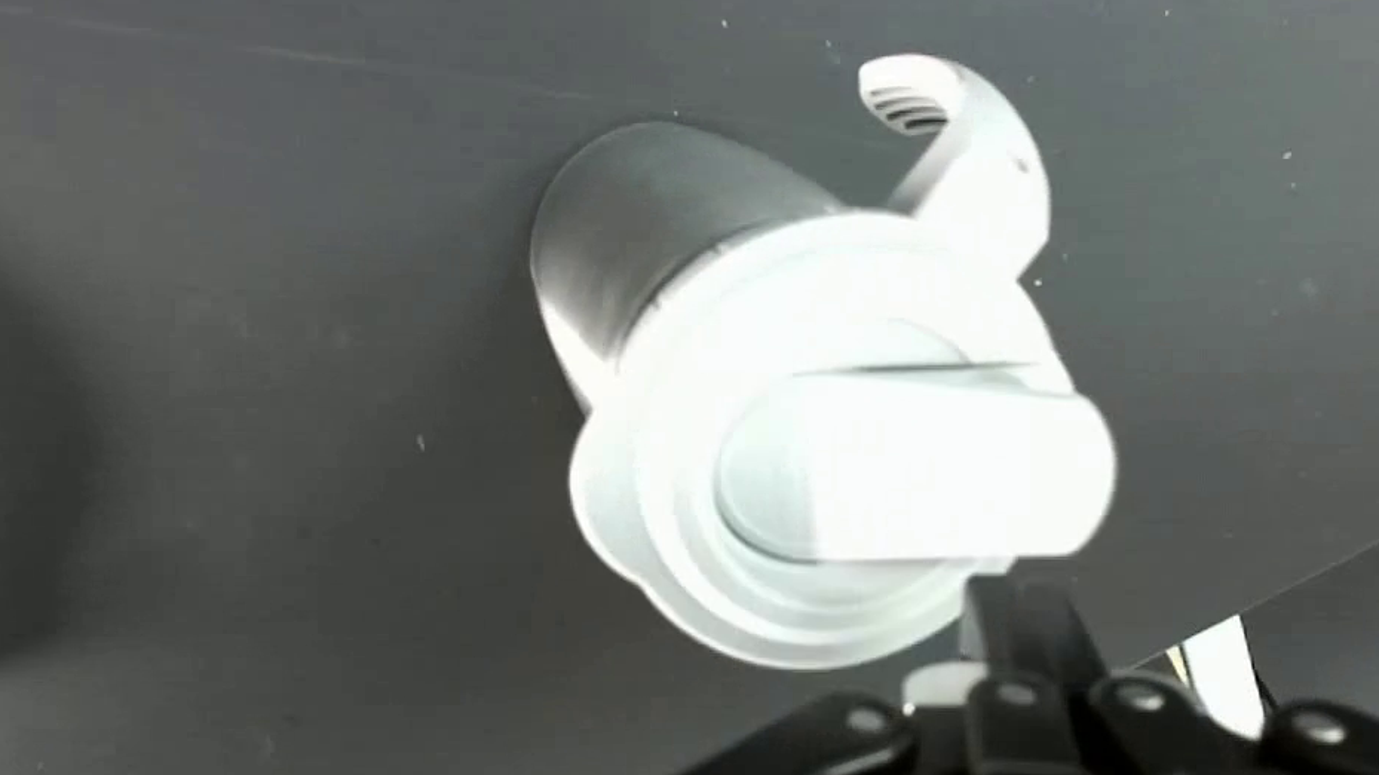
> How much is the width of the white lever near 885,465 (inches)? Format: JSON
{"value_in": 1.3}
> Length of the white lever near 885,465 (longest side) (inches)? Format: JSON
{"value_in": 2.7}
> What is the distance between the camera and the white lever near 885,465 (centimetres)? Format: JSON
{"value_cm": 18.7}
